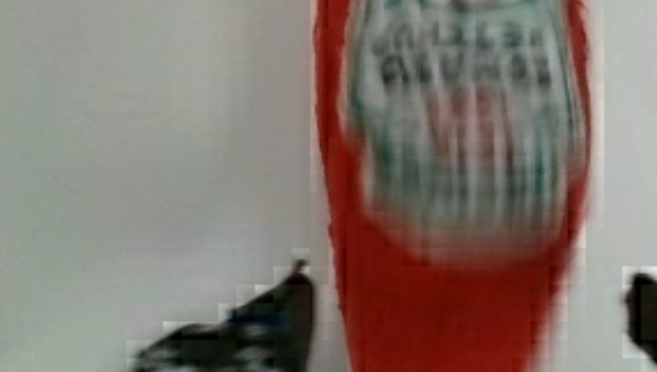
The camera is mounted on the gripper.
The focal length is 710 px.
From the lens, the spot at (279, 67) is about 223 millimeters away.
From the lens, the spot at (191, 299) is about 215 millimeters away.
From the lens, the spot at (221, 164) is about 220 millimeters away.
